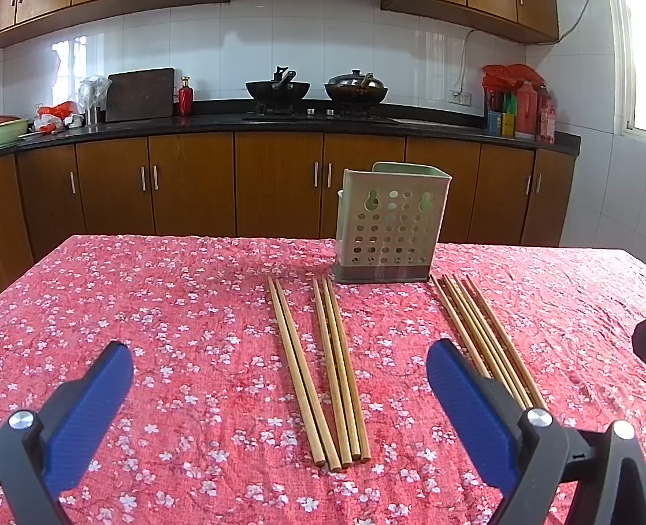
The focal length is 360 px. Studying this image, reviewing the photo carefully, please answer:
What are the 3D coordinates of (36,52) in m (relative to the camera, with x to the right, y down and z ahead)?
(-1.792, -1.346, 1.409)

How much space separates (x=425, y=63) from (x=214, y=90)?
4.212 ft

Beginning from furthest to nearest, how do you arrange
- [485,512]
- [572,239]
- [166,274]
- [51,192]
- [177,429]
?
1. [572,239]
2. [51,192]
3. [166,274]
4. [177,429]
5. [485,512]

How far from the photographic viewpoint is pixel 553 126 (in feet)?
5.403

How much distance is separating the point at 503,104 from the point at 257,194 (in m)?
1.667

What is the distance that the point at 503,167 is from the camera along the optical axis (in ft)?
5.332

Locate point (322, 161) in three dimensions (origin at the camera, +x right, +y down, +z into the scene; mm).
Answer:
(4, -433, 1486)

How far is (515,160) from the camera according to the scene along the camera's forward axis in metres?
1.618

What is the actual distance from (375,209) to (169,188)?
1.274 metres

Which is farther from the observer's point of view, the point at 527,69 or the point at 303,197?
the point at 527,69

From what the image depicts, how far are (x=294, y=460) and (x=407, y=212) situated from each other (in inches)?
11.99

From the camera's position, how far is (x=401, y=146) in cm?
150.9

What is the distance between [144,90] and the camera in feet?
5.360

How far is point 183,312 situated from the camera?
35.9cm

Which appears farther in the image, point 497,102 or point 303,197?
point 497,102

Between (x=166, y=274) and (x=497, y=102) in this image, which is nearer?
(x=166, y=274)

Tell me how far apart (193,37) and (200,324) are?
193.3 cm

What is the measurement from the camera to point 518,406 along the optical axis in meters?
0.077

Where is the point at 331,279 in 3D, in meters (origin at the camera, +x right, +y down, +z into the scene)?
(0.012, 0.021, 0.458)

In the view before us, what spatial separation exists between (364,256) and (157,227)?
1328 millimetres

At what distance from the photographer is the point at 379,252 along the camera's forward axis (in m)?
0.438

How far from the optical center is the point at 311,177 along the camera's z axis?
4.949 ft

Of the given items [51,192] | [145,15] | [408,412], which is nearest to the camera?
[408,412]
